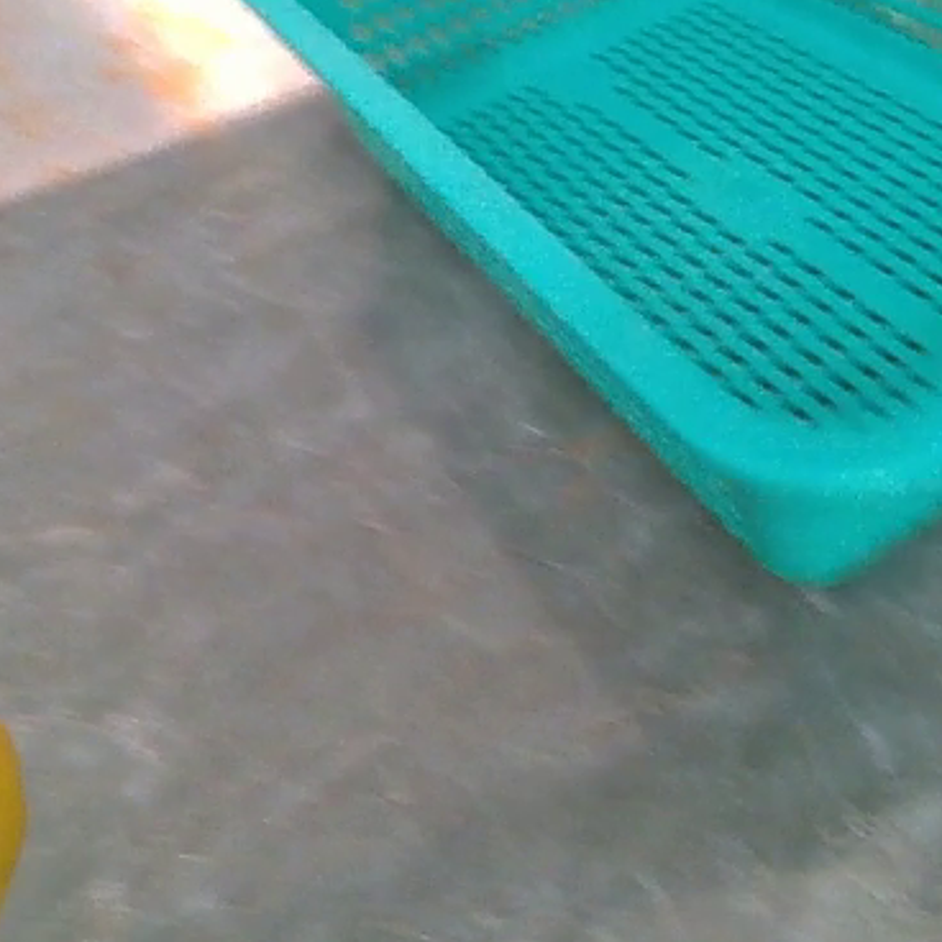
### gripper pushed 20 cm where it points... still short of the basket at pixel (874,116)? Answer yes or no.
Yes

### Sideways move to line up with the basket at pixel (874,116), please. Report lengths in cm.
right 13.8

